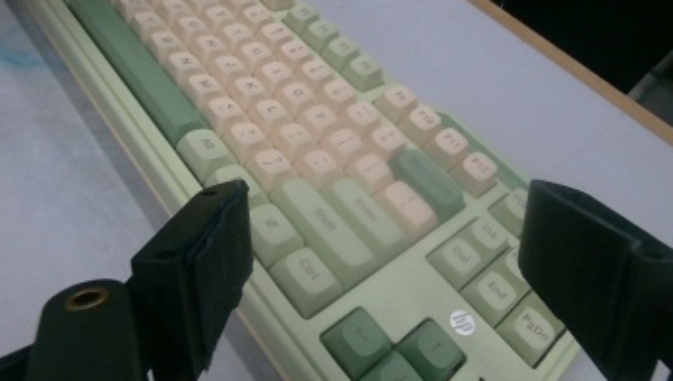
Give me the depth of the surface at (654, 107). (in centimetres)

138.1 cm

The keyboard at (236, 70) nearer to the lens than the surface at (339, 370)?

no

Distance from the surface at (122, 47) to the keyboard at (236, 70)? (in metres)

0.054 m

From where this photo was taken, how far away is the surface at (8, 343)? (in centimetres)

13.9 cm

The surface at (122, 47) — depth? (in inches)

8.1 in

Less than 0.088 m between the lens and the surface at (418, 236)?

no

